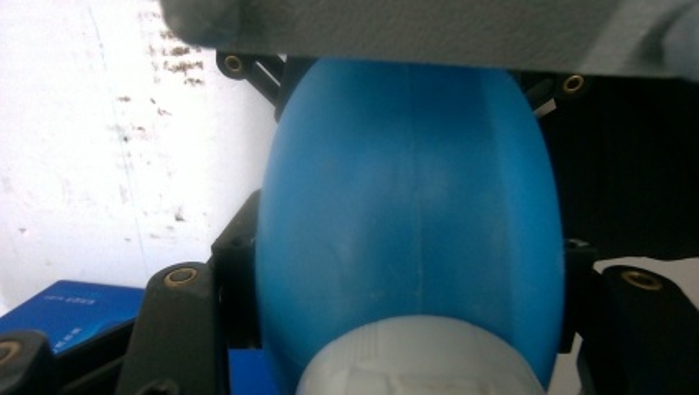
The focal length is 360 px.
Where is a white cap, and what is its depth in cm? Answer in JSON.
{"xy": [416, 354], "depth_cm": 5.4}
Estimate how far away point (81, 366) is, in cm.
6.8
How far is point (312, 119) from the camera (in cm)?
7.0
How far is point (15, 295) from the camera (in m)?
0.355
